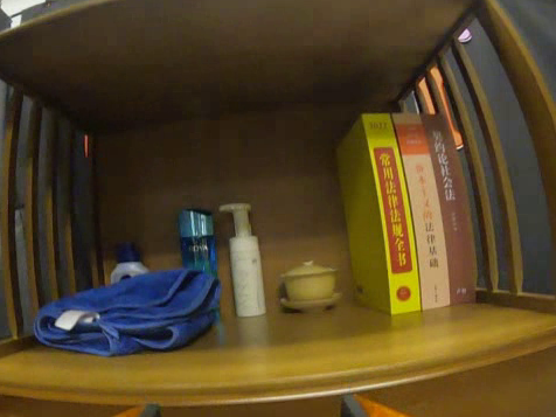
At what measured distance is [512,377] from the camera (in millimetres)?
228

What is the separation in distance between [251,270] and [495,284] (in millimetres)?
346

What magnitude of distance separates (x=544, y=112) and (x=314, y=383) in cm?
35.1

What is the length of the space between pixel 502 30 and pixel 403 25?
0.138 meters

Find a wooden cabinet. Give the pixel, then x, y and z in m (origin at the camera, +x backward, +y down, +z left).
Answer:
(261,405), at (-0.222, 0.149, 0.009)

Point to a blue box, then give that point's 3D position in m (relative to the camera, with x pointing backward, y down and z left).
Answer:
(197, 241), at (-0.559, 0.055, 0.119)

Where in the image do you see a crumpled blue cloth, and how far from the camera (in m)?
(127,312), 0.352 m

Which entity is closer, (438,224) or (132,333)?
(132,333)

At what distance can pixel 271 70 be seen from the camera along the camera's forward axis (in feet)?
1.751

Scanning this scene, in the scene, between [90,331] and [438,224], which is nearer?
[90,331]

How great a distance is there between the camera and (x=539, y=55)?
108.9 cm

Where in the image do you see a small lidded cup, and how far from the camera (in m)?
(310, 285), 0.525 m

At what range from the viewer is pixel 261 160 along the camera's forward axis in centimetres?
63.4

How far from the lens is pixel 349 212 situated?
1.934 feet

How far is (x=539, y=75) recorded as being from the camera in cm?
30.2

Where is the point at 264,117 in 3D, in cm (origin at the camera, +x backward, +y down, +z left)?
(-65.1, -18.3, 2.1)

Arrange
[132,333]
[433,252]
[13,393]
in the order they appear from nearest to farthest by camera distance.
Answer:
[13,393] → [132,333] → [433,252]

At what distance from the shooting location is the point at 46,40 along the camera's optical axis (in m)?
0.349

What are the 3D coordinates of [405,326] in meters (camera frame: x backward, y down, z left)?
(-0.362, 0.135, -0.134)

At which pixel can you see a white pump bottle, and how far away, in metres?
(245, 262), 0.563 metres

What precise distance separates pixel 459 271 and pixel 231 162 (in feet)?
1.314

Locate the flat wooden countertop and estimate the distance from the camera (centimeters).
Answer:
(307, 341), 34.7 centimeters

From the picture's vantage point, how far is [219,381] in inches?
9.62
